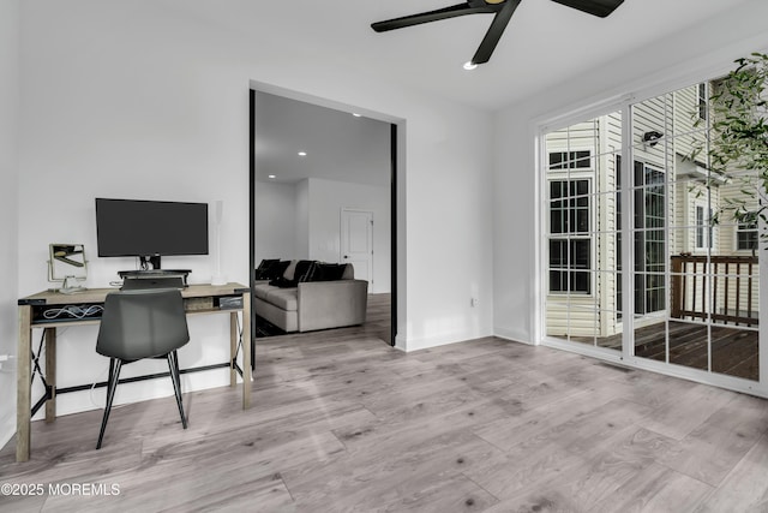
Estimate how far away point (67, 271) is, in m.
2.183
